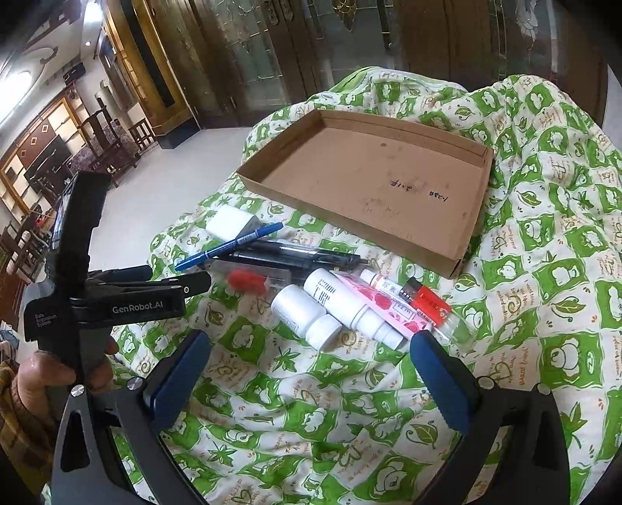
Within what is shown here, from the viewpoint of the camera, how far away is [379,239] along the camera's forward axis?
224 millimetres

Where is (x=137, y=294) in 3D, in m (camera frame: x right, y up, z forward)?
(-0.105, -0.021, 0.116)

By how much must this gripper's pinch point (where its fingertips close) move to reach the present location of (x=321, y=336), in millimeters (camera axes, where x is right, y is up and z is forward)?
(8, -24, 56)

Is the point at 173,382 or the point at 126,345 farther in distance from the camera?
the point at 126,345

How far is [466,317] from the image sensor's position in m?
0.172

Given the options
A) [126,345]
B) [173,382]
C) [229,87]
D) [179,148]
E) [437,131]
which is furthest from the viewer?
[179,148]

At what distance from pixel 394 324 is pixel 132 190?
2608 mm

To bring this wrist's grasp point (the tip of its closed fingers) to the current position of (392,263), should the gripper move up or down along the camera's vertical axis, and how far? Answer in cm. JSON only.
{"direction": "up", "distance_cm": 3.4}

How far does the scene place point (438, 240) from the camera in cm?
22.1

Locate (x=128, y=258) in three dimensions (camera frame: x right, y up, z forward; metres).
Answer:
(-1.182, 0.014, 1.225)

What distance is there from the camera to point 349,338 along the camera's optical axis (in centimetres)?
19.5

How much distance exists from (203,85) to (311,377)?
2506mm

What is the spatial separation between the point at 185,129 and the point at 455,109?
2.812m

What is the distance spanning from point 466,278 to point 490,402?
16.4cm

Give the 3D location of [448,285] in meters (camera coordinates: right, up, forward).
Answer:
(0.129, -0.023, 0.196)

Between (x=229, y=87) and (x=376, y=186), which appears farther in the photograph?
(x=229, y=87)

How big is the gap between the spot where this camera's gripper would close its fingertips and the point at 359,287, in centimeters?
7.8

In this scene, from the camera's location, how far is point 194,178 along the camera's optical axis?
1.521 m

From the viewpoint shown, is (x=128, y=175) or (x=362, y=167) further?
(x=128, y=175)

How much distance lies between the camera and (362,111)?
1.153ft

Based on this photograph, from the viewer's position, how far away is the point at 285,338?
20.5 cm

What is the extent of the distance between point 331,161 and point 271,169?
0.096 metres

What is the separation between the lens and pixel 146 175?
76.46 inches

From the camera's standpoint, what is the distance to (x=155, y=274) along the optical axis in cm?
27.0

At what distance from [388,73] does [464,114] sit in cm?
14.5

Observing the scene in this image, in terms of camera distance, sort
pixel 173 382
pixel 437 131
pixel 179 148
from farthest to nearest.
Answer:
pixel 179 148, pixel 437 131, pixel 173 382

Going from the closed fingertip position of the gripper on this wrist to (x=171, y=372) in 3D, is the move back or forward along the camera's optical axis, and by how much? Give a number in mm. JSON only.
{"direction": "back", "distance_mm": 58}
